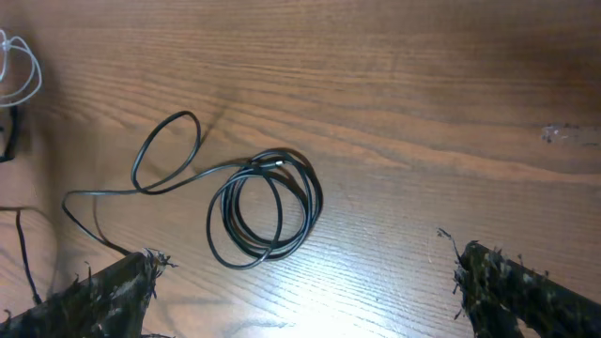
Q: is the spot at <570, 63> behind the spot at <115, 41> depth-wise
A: no
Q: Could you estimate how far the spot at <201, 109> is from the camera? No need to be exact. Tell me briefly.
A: Maybe 15in.
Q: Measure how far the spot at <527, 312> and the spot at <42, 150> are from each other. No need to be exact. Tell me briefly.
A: About 24in apart.
